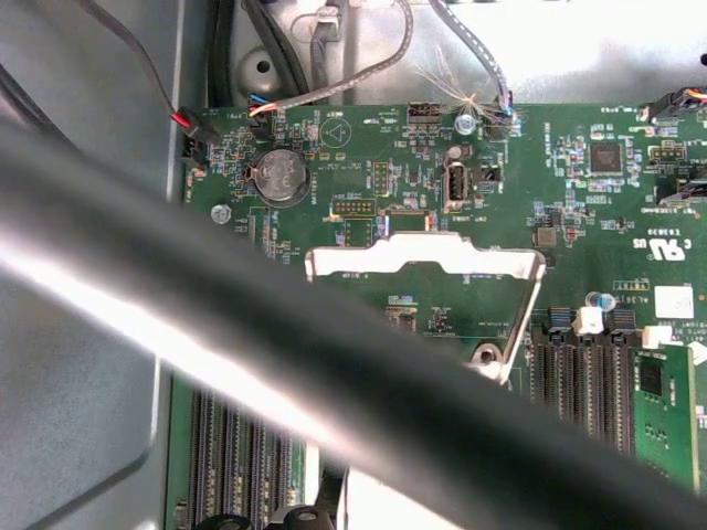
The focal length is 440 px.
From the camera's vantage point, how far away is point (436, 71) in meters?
0.182

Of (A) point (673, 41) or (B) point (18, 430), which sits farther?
(A) point (673, 41)

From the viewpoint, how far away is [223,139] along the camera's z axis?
174 millimetres

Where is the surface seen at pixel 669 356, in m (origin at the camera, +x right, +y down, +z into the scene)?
(0.096, 0.026, 0.131)

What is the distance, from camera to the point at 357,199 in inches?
6.59

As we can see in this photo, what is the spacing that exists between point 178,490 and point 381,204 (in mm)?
131

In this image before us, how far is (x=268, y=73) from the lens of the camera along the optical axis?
190mm

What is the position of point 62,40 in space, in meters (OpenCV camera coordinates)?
(-0.074, -0.058, 0.109)

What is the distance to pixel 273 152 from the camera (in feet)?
0.544

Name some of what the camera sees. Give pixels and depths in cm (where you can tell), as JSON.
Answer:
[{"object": "cpu cover", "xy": [420, 248]}, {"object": "blurred cable", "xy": [333, 366]}, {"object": "coin cell battery", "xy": [277, 176], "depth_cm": 16.5}]

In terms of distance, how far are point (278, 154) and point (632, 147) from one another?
0.435 ft

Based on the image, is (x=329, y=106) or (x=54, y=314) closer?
(x=54, y=314)

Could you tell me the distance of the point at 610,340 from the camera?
145 millimetres

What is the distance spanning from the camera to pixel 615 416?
15.0cm

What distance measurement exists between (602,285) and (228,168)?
148mm

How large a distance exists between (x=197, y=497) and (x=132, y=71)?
0.150 metres

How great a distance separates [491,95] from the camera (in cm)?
17.8

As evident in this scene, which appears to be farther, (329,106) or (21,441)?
(329,106)
